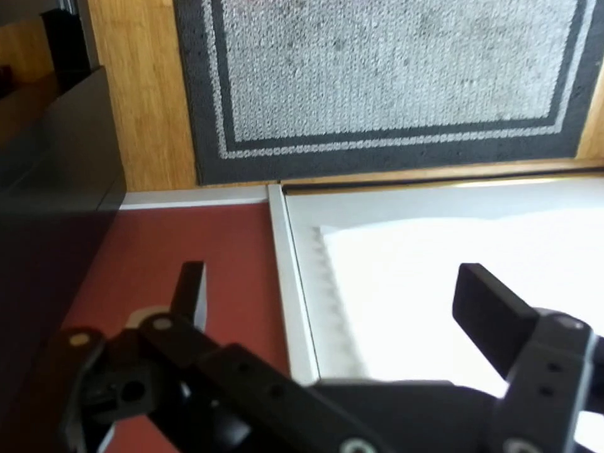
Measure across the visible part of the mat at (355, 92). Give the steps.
Actual size: about 109.1 cm
Edges: (187, 92), (594, 92)
Size in pixels = 594 - 187 = 407 px
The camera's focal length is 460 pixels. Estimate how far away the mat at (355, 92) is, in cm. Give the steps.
Distance from the camera = focal length * actual size / size in pixels = 460 * 109.1 / 407 = 123.3 cm
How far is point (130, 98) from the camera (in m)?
1.283
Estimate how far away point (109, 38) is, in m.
1.202
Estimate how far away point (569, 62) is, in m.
1.194
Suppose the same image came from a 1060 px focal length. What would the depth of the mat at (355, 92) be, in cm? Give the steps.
Distance from the camera = focal length * actual size / size in pixels = 1060 * 109.1 / 407 = 284.1 cm
